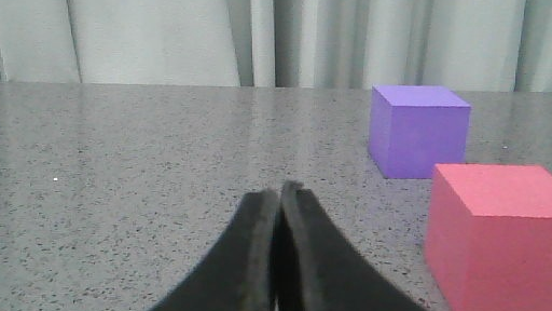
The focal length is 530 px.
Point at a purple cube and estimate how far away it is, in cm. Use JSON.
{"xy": [418, 123], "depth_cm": 40.0}
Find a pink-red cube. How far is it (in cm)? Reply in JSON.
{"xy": [511, 244], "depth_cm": 24.1}
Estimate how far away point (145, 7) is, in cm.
63.9
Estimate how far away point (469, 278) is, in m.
0.247
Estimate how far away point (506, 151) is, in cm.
47.5
